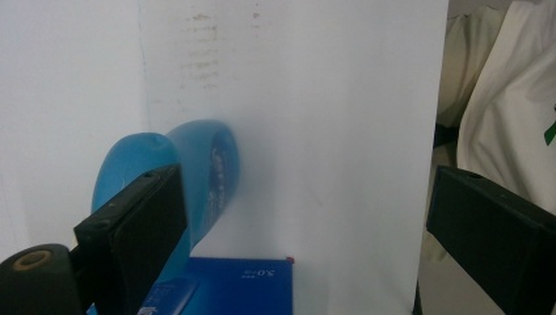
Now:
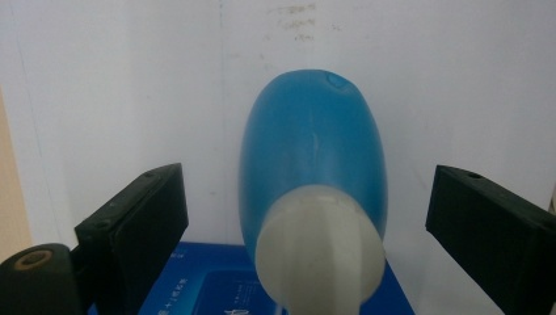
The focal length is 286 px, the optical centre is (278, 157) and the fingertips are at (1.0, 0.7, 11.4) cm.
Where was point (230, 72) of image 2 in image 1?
[154, 114]
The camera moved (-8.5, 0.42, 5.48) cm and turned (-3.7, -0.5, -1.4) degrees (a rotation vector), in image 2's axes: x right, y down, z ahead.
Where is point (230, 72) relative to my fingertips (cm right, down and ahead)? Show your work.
Match in image 1: (154, 114)
Lens distortion: small
Corrected for the turn = (154, 114) rotated by (3.7, 0.5, 1.4) degrees = (157, 92)
Parallax in x = 157 − 230 = -73 px
Pixels from centre = 157 − 278 = -121 px
Depth = (focal length × move right − pixels from centre × move ahead) ÷ parallax = (286 × (-8.5) − (-121) × 5.48) ÷ (-73) = (-2431 − (-663.08)) ÷ (-73) = -1767.92 ÷ (-73) = 24.2 cm
Right of the camera = (x − centre x) × depth ÷ focal length = (230 − 278) × 24.2 ÷ 286 = -4.1 cm
Down from the camera = (y − centre y) × depth ÷ focal length = (72 − 157) × 24.2 ÷ 286 = -7.2 cm
From the fingertips = (right, down, depth) − fingertips = (-4.1, -7.2, 24.2) − (1.0, 0.7, 11.4) = (-5.1, -7.9, 12.8) cm
If I closed now, would that point be between the fingertips? no
